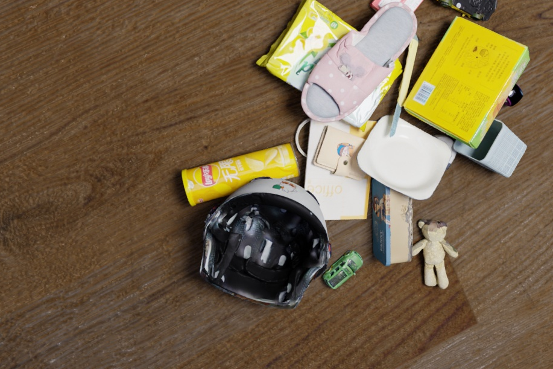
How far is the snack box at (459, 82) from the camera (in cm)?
107.4
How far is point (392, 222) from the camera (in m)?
1.09
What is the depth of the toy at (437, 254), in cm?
117.2
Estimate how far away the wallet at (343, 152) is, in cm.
108.8
